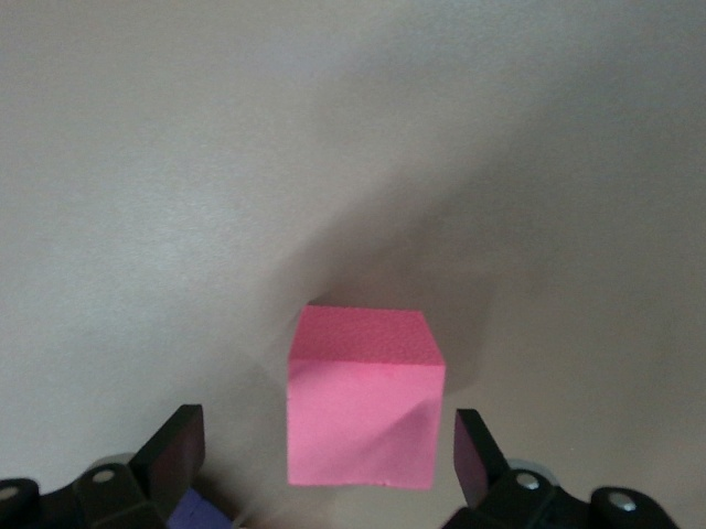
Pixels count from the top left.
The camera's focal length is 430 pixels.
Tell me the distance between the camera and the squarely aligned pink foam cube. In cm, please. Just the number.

16.3

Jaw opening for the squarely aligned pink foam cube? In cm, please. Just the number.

6.0

